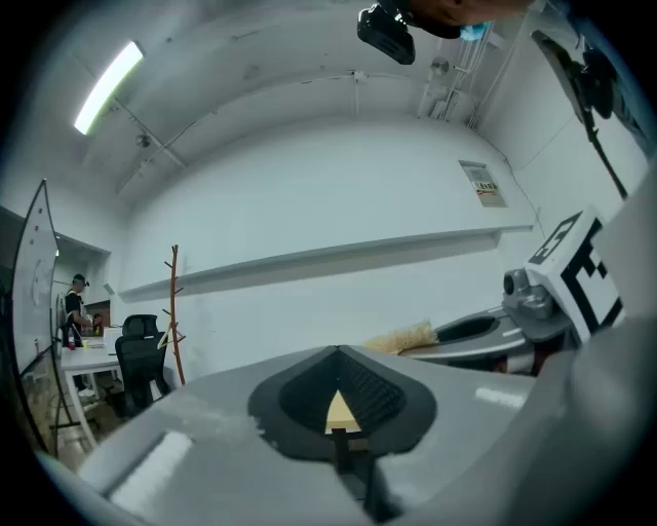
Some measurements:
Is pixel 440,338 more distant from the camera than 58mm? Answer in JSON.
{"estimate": true}
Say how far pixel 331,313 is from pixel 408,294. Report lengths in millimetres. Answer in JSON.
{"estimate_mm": 532}
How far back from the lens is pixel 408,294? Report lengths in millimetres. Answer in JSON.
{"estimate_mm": 968}
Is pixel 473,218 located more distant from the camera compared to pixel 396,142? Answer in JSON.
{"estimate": false}
